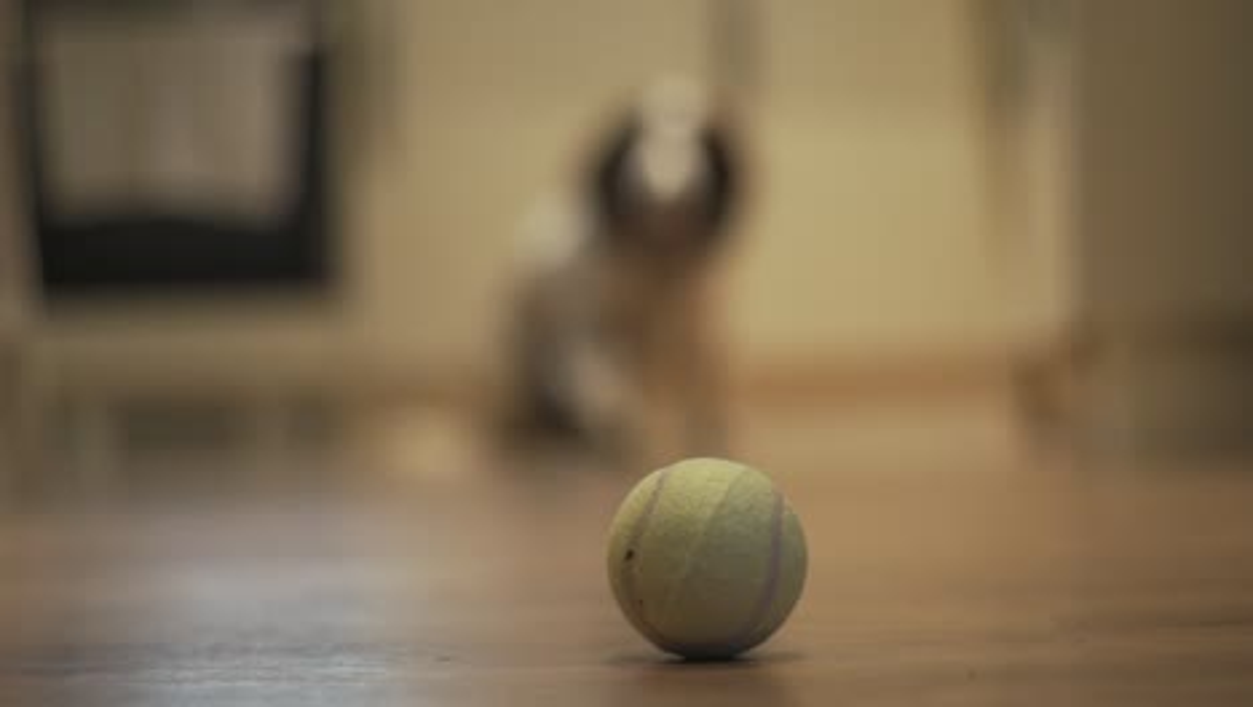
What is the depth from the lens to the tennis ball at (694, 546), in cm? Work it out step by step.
Edges: (605, 558), (808, 558)
Actual size across the view ≈ 6.6 cm
Size in the image = 808 - 605 = 203 px
Focal length ≈ 3700 px
Distance from the camera = focal length * actual size / size in the image = 3700 * 6.6 / 203 = 120.3 cm
